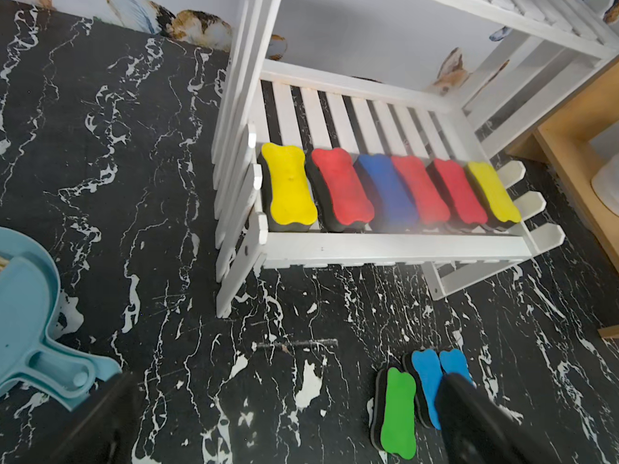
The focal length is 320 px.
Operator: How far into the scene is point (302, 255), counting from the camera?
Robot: approx. 0.227 metres
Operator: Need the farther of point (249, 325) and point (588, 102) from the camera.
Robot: point (588, 102)
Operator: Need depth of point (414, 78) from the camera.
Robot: approx. 0.655 metres
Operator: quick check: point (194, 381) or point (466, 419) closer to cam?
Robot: point (466, 419)
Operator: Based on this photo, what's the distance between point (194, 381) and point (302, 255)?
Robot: approx. 0.163 metres
